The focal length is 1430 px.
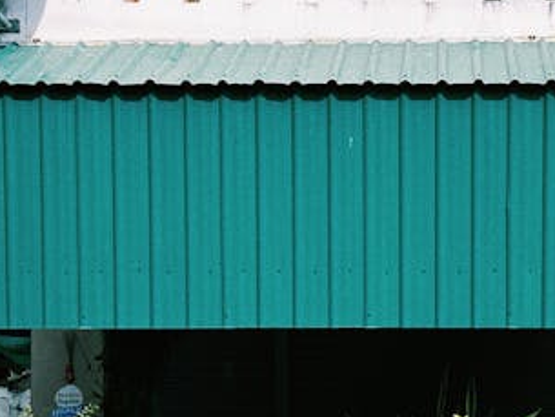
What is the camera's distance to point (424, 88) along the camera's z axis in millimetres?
9032

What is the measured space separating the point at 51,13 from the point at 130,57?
2.99 feet

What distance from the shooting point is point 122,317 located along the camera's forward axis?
9.22m

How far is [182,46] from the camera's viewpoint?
10350 millimetres

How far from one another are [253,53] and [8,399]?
61.4 feet

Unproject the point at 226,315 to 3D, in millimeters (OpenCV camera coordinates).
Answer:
(-323, 684, 9160)

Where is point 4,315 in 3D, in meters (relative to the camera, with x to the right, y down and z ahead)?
(-1.73, 0.69, 9.27)

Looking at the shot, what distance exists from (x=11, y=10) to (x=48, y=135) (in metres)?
1.69

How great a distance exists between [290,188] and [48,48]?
2355 millimetres

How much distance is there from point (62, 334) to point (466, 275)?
3.59 metres

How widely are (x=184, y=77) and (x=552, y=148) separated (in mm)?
2401

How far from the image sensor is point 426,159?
9.05 meters

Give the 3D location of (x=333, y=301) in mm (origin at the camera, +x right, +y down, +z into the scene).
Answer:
(357, 589, 9105)

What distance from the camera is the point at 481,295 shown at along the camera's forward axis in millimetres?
9006

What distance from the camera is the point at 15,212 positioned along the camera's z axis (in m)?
9.34

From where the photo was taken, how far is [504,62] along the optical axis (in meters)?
9.58

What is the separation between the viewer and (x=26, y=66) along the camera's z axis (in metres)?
9.89

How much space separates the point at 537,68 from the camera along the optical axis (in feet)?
30.8
